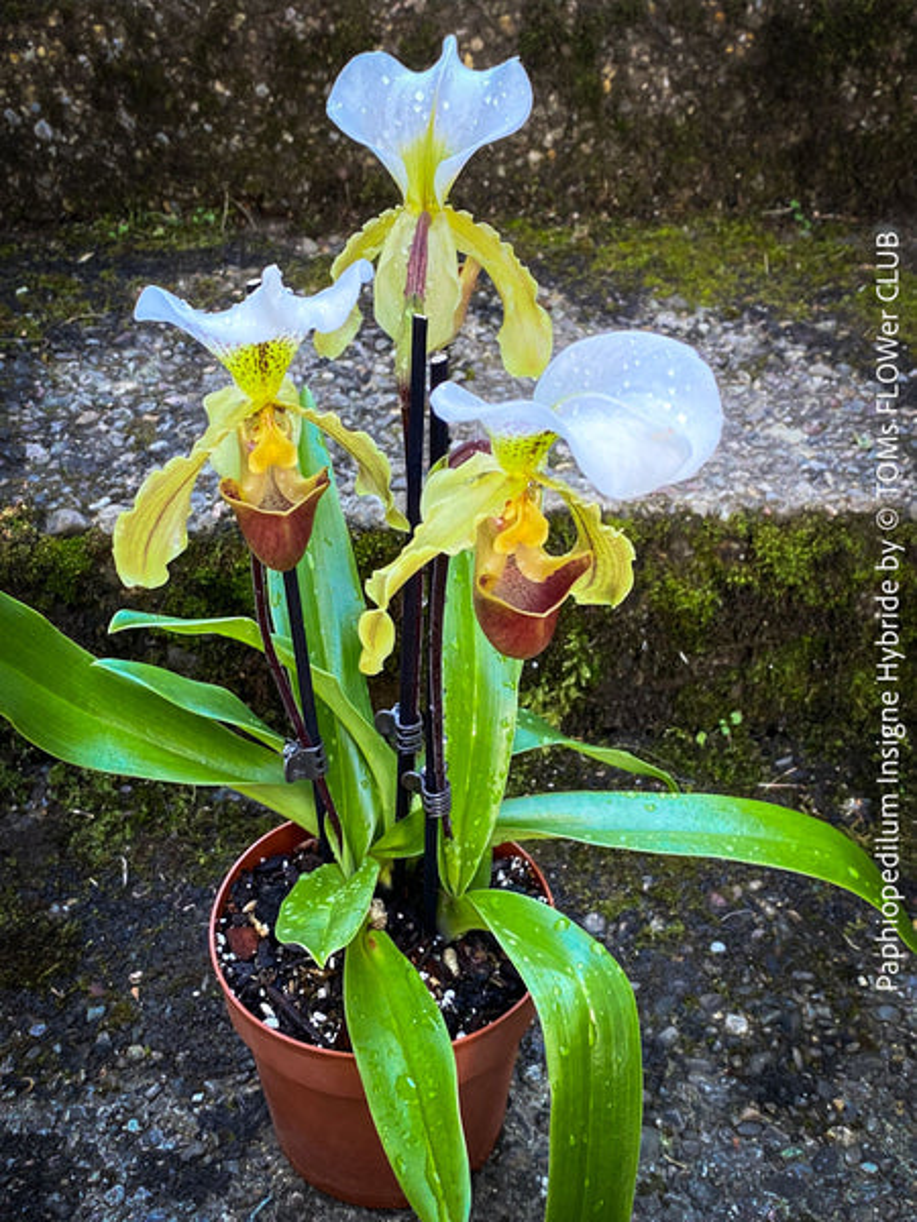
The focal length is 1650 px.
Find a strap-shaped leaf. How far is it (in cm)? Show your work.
Position in the image: (475, 728)
Edge pixels: (467, 552), (471, 882)
Apparent size = √((471 - 467)² + (882 - 552)²) = 330 px
Actual size ≈ 12.3 cm
Depth = focal length · actual size / apparent size = 1650 · 12.3 / 330 = 61.5 cm
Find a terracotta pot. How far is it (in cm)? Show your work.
Position in the image: (337, 1088)
Edge pixels: (210, 950), (479, 1165)
Apparent size = √((479 - 210)² + (1165 - 950)²) = 344 px
Actual size ≈ 13.0 cm
Depth = focal length · actual size / apparent size = 1650 · 13.0 / 344 = 62.4 cm
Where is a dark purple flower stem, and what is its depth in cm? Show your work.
Position in the image: (437, 687)
Edge pixels: (433, 927), (441, 353)
Apparent size = √((441 - 433)² + (927 - 353)²) = 574 px
Actual size ≈ 20.1 cm
Depth = focal length · actual size / apparent size = 1650 · 20.1 / 574 = 57.8 cm
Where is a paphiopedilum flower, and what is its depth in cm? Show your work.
Position in the image: (500, 487)
Edge pixels: (365, 671), (691, 349)
Apparent size = √((691 - 365)² + (671 - 349)²) = 458 px
Actual size ≈ 13.9 cm
Depth = focal length · actual size / apparent size = 1650 · 13.9 / 458 = 50.1 cm
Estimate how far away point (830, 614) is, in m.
0.817
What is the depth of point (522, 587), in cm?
51.6
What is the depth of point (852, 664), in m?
0.833
